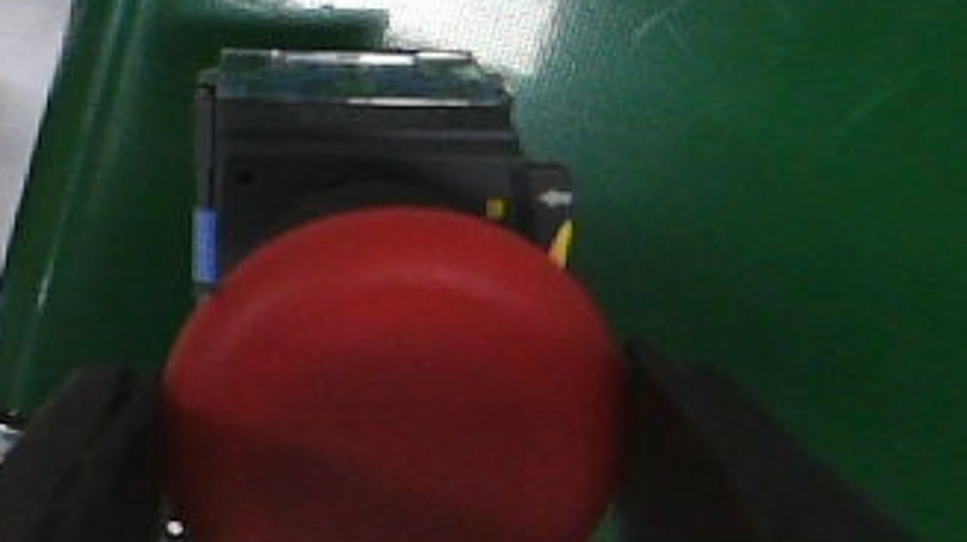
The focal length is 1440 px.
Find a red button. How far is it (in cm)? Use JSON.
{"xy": [399, 387], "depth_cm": 12.0}
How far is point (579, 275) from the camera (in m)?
0.23
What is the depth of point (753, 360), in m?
0.24
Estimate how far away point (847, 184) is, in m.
0.23
